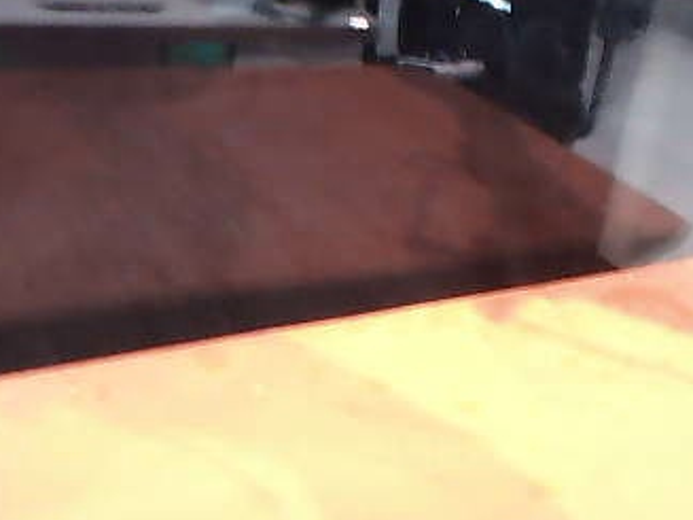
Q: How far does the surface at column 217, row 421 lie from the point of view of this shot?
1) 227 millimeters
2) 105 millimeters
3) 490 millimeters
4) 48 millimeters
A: 3
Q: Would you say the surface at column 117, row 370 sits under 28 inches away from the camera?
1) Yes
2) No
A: 1
